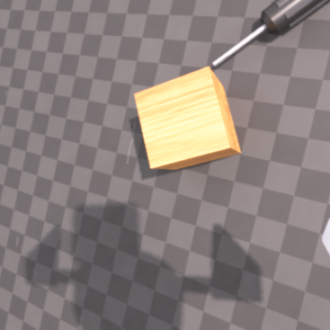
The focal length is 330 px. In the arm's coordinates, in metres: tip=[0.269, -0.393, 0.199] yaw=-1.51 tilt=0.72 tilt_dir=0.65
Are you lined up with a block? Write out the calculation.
Block: at (186, 122)
Spot straight below the gripper: (226, 200)
Error right in the picture ≈ -0.014 m
Error up in the picture ≈ 0.046 m
Picture right, in the arm's axes = (cos(yaw), sin(yaw)) = (cos(-1.51), sin(-1.51)) = (0.061, -0.998)
Picture up, in the arm's axes = (-sin(yaw), cos(yaw)) = (0.998, 0.061)
Move = error right × picture right + error up × picture up = -0.014 × (0.061, -0.998) + 0.046 × (0.998, 0.061) = (0.045, 0.017) m
Target = tip + move = (0.269, -0.393) + (0.045, 0.017) = (0.314, -0.376) m
Distance to move = √(0.045² + 0.017²) = 0.048 m
Lined up (within 0.02 m)? 0.048 ≥ 0.02, so no
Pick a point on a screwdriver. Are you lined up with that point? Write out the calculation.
Screwdriver: at (290, 10)
Spot straight below the gripper: (226, 200)
Error right in the picture ≈ 0.039 m
Error up in the picture ≈ 0.111 m
Picture right, in the arm's axes = (cos(yaw), sin(yaw)) = (cos(-1.51), sin(-1.51)) = (0.061, -0.998)
Picture up, in the arm's axes = (-sin(yaw), cos(yaw)) = (0.998, 0.061)
Move = error right × picture right + error up × picture up = 0.039 × (0.061, -0.998) + 0.111 × (0.998, 0.061) = (0.113, -0.032) m
Target = tip + move = (0.269, -0.393) + (0.113, -0.032) = (0.382, -0.425) m
Distance to move = √(0.113² + (-0.032)²) = 0.117 m
Lined up (within 0.02 m)? 0.117 ≥ 0.02, so no
